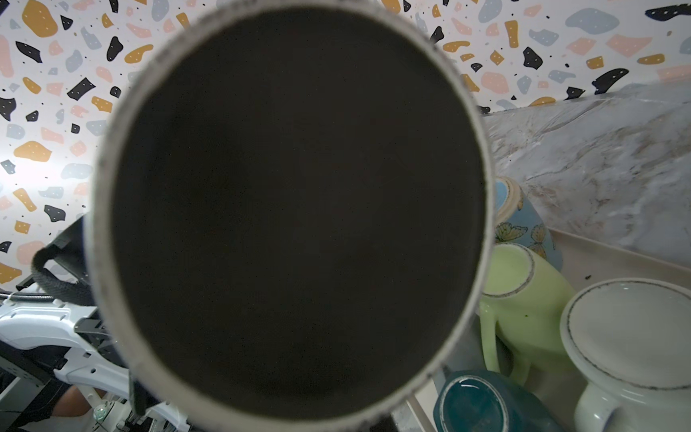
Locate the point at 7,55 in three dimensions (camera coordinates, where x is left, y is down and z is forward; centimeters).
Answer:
(68.7, -30.5, 48.7)

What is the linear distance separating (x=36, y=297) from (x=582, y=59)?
0.798 metres

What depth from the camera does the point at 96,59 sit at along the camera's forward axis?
1.762 feet

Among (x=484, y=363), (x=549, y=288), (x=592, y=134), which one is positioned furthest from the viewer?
(x=592, y=134)

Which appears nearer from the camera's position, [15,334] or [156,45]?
[15,334]

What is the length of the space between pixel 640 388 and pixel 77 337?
0.449m

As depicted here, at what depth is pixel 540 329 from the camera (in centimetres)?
24.5

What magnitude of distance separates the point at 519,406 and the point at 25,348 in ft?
1.702

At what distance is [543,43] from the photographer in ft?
1.572

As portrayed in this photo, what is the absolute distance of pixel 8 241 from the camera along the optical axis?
52.7 centimetres

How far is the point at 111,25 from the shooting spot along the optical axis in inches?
21.09

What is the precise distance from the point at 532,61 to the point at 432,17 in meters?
0.213

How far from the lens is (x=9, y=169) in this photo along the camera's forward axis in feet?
1.680

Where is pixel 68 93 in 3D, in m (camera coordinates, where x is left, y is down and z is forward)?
(0.598, -0.247, 0.530)

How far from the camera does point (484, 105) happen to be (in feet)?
2.182

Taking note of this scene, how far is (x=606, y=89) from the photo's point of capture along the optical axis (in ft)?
1.542

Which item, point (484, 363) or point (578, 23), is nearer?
point (484, 363)

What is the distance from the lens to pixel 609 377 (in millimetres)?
189

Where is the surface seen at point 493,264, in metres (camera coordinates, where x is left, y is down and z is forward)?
(-0.139, 0.042, 0.268)

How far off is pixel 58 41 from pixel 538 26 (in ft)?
3.027

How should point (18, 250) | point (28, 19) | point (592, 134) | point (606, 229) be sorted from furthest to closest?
point (18, 250)
point (28, 19)
point (592, 134)
point (606, 229)

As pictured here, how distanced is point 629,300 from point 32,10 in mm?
988

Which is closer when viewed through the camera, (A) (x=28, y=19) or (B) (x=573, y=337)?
(B) (x=573, y=337)
